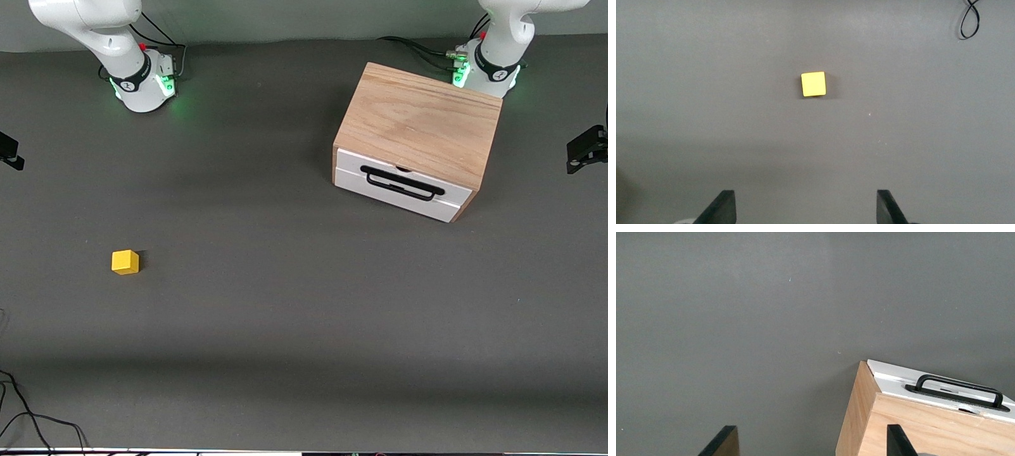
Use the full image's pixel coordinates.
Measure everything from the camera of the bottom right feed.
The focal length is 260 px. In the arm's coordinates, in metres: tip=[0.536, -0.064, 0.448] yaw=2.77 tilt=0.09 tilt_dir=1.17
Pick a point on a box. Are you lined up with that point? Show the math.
Box: pixel (927, 442)
Going straight down, the gripper lands at: (826, 337)
Gap right in the image ≈ 0.175 m
Gap up in the image ≈ -0.156 m
Image right, in the arm's axes = (cos(yaw), sin(yaw)) = (cos(2.77), sin(2.77)) = (-0.932, 0.363)
Image up, in the arm's axes = (-sin(yaw), cos(yaw)) = (-0.363, -0.932)
Move = gap right · image right + gap up · image up = 0.175 · (-0.932, 0.363) + (-0.156) · (-0.363, -0.932) = (-0.106, 0.209) m
New position = tip + move = (0.536, -0.064) + (-0.106, 0.209) = (0.430, 0.145) m
Distance to move = √((-0.106)² + 0.209²) = 0.234 m
Lined up (within 0.02 m)? 0.234 ≥ 0.02, so no
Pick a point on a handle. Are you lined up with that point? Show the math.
Handle: pixel (962, 383)
Going straight down, the gripper lands at: (826, 337)
Gap right in the image ≈ 0.257 m
Gap up in the image ≈ -0.070 m
Image right, in the arm's axes = (cos(yaw), sin(yaw)) = (cos(2.77), sin(2.77)) = (-0.932, 0.363)
Image up, in the arm's axes = (-sin(yaw), cos(yaw)) = (-0.363, -0.932)
Move = gap right · image right + gap up · image up = 0.257 · (-0.932, 0.363) + (-0.070) · (-0.363, -0.932) = (-0.214, 0.159) m
New position = tip + move = (0.536, -0.064) + (-0.214, 0.159) = (0.322, 0.095) m
Distance to move = √((-0.214)² + 0.159²) = 0.267 m
Lined up (within 0.02 m)? 0.267 ≥ 0.02, so no
